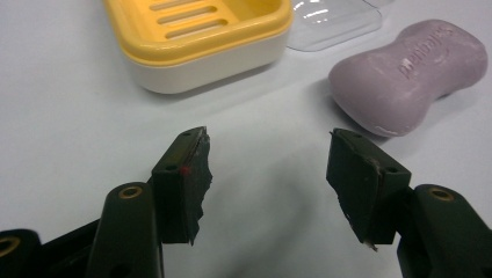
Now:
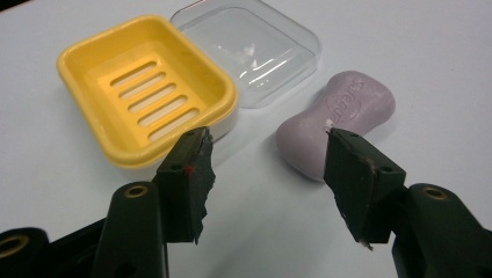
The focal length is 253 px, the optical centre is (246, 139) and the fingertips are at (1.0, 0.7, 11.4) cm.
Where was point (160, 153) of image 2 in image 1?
[182, 56]
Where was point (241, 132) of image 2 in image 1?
[284, 71]
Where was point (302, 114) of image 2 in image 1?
[370, 50]
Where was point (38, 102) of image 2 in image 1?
out of view
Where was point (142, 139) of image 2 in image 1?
[158, 36]
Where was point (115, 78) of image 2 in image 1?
out of view
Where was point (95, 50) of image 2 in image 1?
out of view
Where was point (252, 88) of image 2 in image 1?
[306, 24]
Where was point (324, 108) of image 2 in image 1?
[400, 47]
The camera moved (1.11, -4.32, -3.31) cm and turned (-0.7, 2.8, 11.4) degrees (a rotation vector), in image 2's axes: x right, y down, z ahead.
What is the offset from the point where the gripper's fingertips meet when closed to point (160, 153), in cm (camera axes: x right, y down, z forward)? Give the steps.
Match in image 1: (182, 56)
Lens distortion: small
Without the rotation = (182, 56) rotated by (0.7, -2.8, -11.4) degrees = (153, 67)
Parallax in y = 67 − 153 = -86 px
Pixels from centre = 67 − 139 = -72 px
Depth = (focal length × move down − pixels from centre × move ahead) ÷ parallax = (253 × (-4.32) − (-72) × (-3.31)) ÷ (-86) = (-1092.96 − 238.32) ÷ (-86) = -1331.28 ÷ (-86) = 15.5 cm
Right of the camera = (x − centre x) × depth ÷ focal length = (160 − 246) × 15.5 ÷ 253 = -5.3 cm
Down from the camera = (y − centre y) × depth ÷ focal length = (153 − 139) × 15.5 ÷ 253 = 0.9 cm
Offset = (right, down, depth) − fingertips = (-5.3, 0.9, 15.5) − (1.0, 0.7, 11.4) = (-6.3, 0.2, 4.1) cm
Would closing now pinch that exact spot? no
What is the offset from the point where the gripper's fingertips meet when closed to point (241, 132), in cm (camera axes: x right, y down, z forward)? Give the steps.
Match in image 1: (284, 71)
Lens distortion: small
Without the rotation = (284, 71) rotated by (0.7, -2.8, -11.4) degrees = (257, 63)
Parallax in y = 63 − 132 = -69 px
Pixels from centre = 63 − 139 = -76 px
Depth = (focal length × move down − pixels from centre × move ahead) ÷ parallax = (253 × (-4.32) − (-76) × (-3.31)) ÷ (-69) = (-1092.96 − 251.56) ÷ (-69) = -1344.52 ÷ (-69) = 19.5 cm
Right of the camera = (x − centre x) × depth ÷ focal length = (241 − 246) × 19.5 ÷ 253 = -0.4 cm
Down from the camera = (y − centre y) × depth ÷ focal length = (132 − 139) × 19.5 ÷ 253 = -0.5 cm
Offset = (right, down, depth) − fingertips = (-0.4, -0.5, 19.5) − (1.0, 0.7, 11.4) = (-1.4, -1.2, 8.1) cm
Would closing now pinch that exact spot? no
